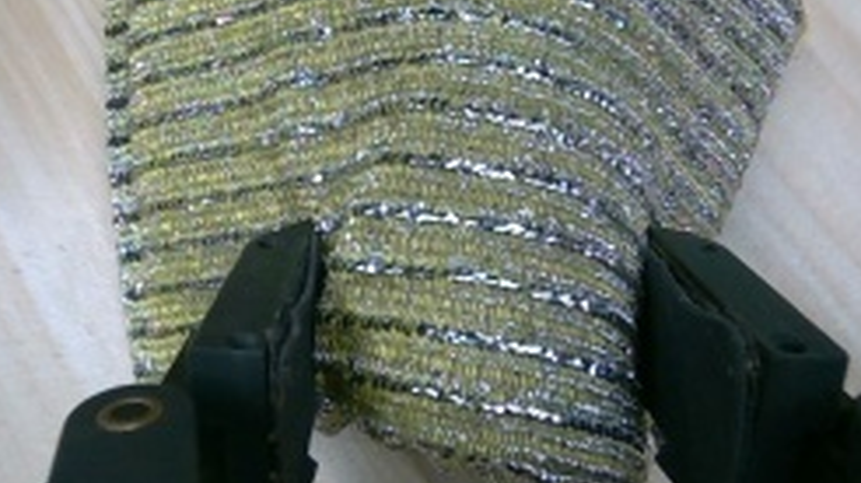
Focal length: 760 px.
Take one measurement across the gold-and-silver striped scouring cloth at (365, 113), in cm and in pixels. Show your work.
True size ~ 10.2 cm
Endpoints: (109, 28), (713, 229)
Size in the image = sqrt((713 - 109)**2 + (229 - 28)**2) = 637 px
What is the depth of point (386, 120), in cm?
9.4
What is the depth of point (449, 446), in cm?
8.4
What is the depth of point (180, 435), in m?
0.06
